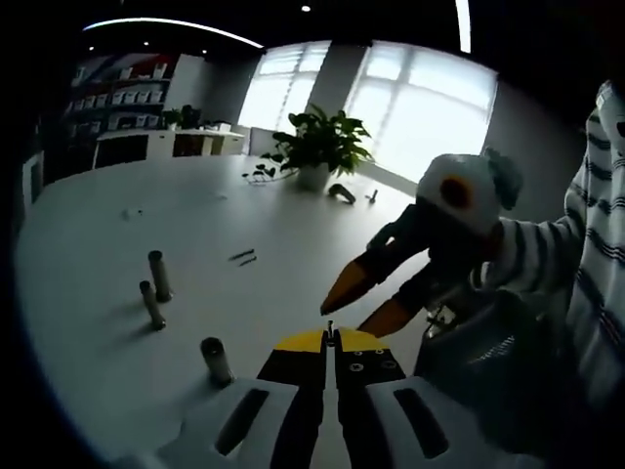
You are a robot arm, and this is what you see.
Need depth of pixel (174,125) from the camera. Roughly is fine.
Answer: It's roughly 205 centimeters from the lens.
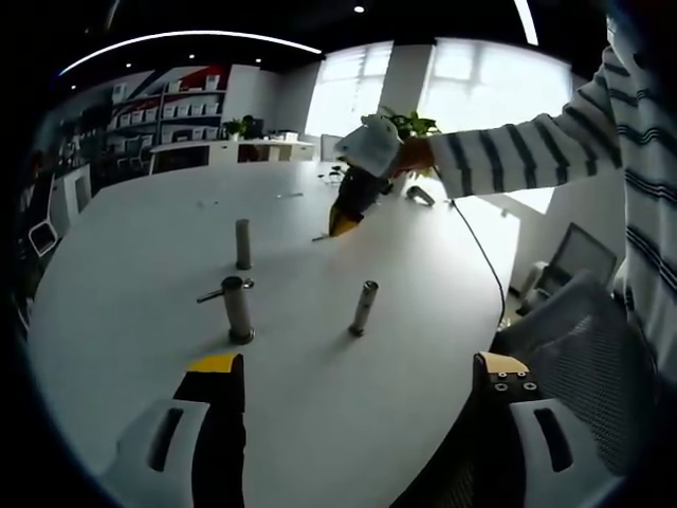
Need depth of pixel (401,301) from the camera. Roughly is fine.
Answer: It's roughly 29 centimeters from the lens.
